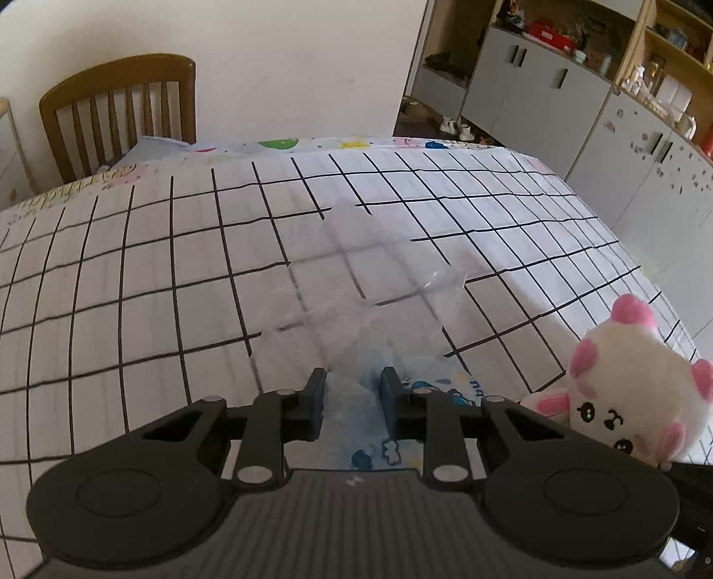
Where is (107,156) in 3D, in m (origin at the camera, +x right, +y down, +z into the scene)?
(-0.685, -0.390, 0.681)

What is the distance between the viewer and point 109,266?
18.9cm

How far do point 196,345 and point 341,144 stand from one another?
25.9 cm

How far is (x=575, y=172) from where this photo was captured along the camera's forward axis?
1571mm

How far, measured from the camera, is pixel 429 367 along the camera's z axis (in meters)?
0.19

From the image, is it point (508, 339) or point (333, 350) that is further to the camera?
point (508, 339)

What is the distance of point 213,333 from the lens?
0.18 m

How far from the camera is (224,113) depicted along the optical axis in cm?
83.5

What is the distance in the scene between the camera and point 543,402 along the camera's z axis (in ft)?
0.56

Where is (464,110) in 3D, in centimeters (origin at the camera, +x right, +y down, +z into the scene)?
(85.6, -142.9, 217.6)

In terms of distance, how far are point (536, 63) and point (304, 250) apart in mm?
2244

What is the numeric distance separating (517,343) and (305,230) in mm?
172

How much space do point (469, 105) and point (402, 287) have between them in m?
2.52

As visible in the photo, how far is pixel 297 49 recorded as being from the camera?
0.77 meters

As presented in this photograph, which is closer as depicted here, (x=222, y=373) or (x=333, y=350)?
(x=222, y=373)

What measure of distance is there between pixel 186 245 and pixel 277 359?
0.361ft

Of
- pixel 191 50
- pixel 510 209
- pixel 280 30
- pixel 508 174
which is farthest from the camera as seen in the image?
pixel 280 30

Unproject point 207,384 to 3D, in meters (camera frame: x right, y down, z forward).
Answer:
(-0.076, 0.046, 0.158)

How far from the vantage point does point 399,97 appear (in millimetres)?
1064

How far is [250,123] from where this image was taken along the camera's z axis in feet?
2.96

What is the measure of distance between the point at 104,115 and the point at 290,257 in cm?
85.4

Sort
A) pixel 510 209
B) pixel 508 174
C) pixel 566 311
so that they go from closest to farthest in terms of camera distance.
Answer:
pixel 566 311 < pixel 510 209 < pixel 508 174

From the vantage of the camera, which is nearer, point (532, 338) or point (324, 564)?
point (324, 564)
